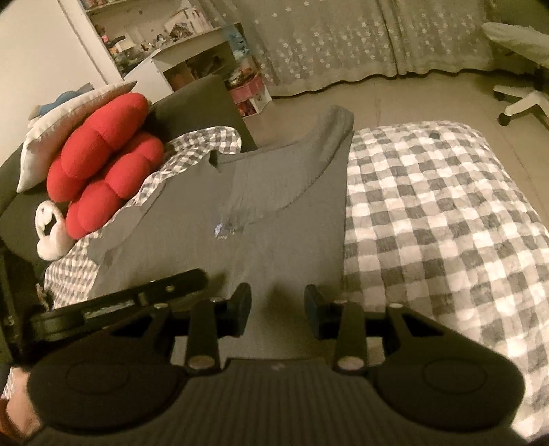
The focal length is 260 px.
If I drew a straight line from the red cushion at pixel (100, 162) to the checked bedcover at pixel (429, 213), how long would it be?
0.629 meters

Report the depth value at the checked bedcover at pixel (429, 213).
0.196 meters

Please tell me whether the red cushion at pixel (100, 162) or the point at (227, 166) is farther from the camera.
The red cushion at pixel (100, 162)

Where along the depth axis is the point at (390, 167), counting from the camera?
0.252 meters

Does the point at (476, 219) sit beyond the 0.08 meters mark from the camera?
Yes

